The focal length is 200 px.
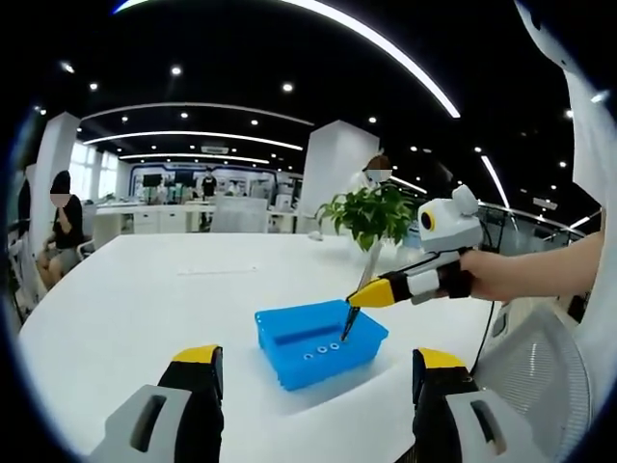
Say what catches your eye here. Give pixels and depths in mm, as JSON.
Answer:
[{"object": "shallow blue plastic container", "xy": [288, 334], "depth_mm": 311}]

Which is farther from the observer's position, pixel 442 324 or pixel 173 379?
pixel 442 324

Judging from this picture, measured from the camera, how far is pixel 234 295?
0.425 m

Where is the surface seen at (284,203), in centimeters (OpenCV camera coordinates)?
(-62.1, -86.9, 357.8)

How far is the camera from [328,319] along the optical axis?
350mm

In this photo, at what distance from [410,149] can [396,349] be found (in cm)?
428.7

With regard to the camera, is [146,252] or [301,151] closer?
[146,252]

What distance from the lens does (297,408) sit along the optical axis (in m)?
0.182

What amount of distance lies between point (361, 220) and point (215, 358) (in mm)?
733

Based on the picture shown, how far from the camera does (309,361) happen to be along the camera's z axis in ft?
0.667

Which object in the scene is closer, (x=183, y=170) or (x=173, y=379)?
(x=173, y=379)

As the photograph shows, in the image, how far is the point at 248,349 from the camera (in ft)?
0.882

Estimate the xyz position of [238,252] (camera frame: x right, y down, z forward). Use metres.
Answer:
(-0.313, 0.005, 0.747)

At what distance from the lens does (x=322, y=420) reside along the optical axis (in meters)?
0.169

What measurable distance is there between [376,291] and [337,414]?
15.3cm

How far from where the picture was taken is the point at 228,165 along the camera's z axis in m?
4.397

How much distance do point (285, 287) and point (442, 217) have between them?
40.5cm

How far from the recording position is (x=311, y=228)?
3216 millimetres
